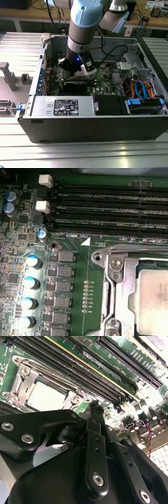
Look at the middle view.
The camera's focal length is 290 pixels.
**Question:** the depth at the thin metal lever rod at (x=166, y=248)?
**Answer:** 20.0 cm

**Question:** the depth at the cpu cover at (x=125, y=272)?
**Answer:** 19.6 cm

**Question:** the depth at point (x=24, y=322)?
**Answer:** 19.2 cm

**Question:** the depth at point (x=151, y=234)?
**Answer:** 20.5 cm

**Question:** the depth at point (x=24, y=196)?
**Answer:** 21.9 cm

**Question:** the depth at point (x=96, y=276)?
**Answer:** 20.4 cm

